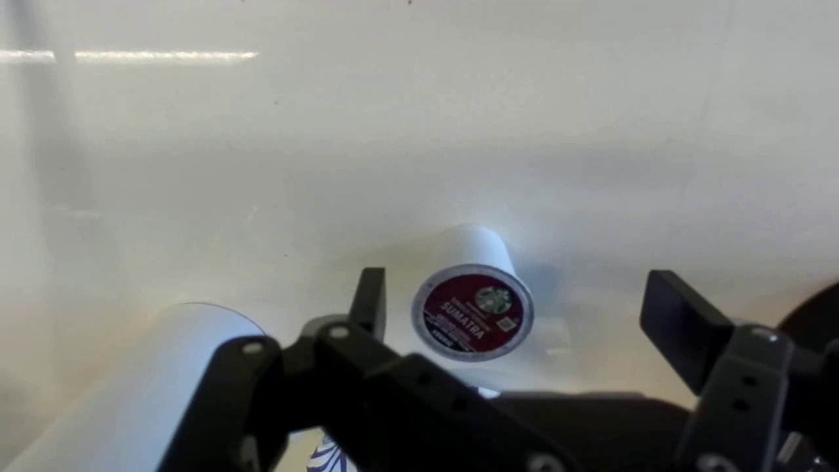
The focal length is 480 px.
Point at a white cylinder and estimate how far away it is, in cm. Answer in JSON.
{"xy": [473, 302], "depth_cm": 19.0}
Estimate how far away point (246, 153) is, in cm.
21.4
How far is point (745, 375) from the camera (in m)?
0.093
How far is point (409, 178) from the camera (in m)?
0.215
